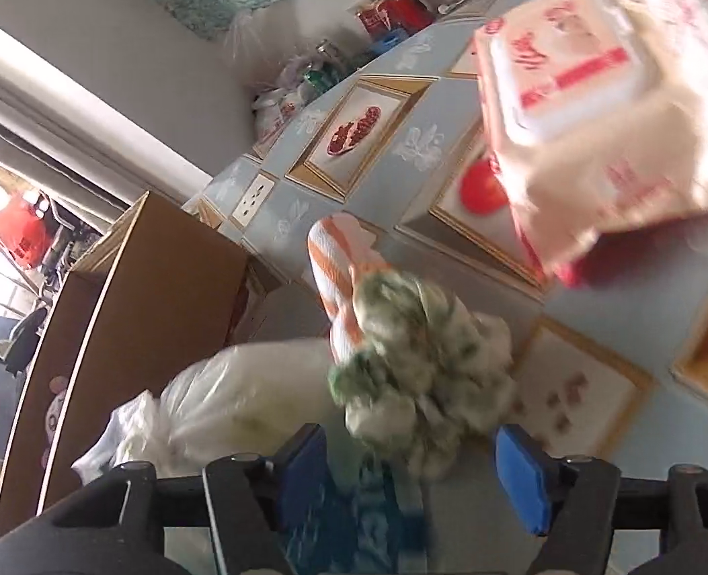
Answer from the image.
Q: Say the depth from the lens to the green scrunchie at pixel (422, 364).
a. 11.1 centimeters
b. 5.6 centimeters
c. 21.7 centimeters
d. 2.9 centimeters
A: c. 21.7 centimeters
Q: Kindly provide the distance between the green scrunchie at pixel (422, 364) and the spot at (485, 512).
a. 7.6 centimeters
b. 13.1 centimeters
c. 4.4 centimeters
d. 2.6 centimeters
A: a. 7.6 centimeters
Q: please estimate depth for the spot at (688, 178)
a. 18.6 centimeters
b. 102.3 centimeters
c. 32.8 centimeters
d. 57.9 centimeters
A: a. 18.6 centimeters
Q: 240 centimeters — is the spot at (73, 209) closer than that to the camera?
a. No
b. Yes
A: b. Yes
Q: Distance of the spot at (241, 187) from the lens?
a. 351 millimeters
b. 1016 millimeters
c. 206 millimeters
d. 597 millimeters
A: d. 597 millimeters
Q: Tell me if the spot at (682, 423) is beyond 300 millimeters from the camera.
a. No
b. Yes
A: a. No
